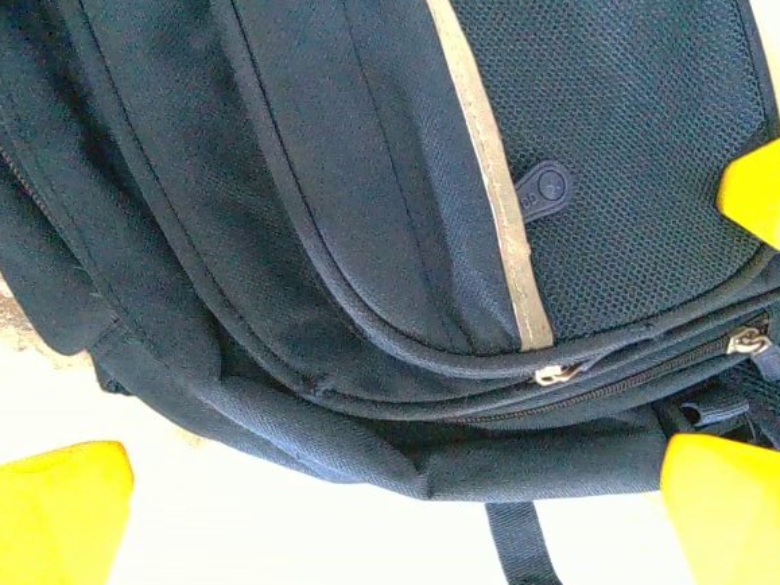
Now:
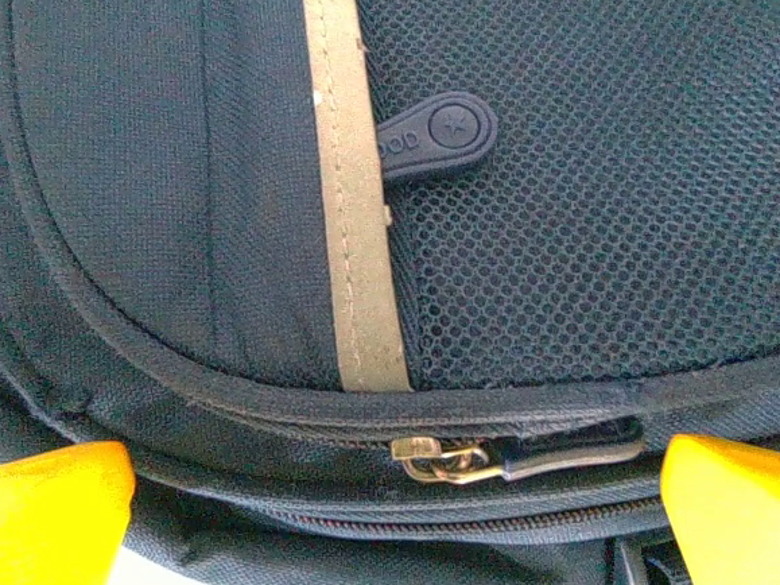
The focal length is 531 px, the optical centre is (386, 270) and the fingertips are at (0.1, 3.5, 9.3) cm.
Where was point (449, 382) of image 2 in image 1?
[568, 337]
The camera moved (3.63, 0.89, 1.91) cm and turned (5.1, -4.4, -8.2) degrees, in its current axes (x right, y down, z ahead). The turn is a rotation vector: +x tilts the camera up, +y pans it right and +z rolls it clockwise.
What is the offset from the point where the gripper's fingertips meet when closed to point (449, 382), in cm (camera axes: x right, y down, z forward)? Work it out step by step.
In image 1: (568, 337)
Lens distortion: small
Without the rotation = (568, 337) rotated by (-5.1, 4.4, 8.2) degrees = (603, 418)
Disparity in x = 603 - 449 = 154 px
Pixels from centre = 603 - 386 = 217 px
Depth = (focal length * move right - pixels from centre * move ahead) / disparity = (531 * 3.63 - 217 * 1.91) / 154 = (1927.53 - 414.47) / 154 = 1513.06 / 154 = 9.8 cm
Right of the camera = (x - centre x) * depth / focal length = (449 - 386) * 9.8 / 531 = 1.2 cm
Down from the camera = (y - centre y) * depth / focal length = (382 - 270) * 9.8 / 531 = 2.1 cm
From the fingertips = (right, down, depth) - fingertips = (1.2, 2.1, 9.8) - (0.1, 3.5, 9.3) = (1.1, -1.4, 0.5) cm
Between the fingers? maybe
